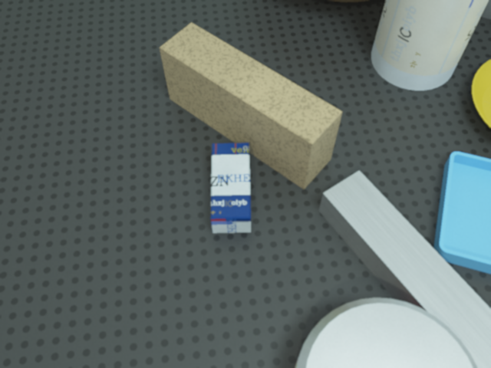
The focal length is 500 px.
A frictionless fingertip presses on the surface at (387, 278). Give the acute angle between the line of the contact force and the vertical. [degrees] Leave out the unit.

90

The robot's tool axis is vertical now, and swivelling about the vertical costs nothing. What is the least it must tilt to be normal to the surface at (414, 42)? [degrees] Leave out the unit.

90

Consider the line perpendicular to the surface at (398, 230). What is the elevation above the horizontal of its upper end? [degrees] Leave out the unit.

90

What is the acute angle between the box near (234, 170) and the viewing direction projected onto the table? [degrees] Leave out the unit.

0

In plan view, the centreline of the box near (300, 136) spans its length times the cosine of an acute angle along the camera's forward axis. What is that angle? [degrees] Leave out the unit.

50

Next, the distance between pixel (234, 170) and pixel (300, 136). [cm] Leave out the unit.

4.8

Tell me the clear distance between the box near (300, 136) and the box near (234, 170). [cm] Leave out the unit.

0.4

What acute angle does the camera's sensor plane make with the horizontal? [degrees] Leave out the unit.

31

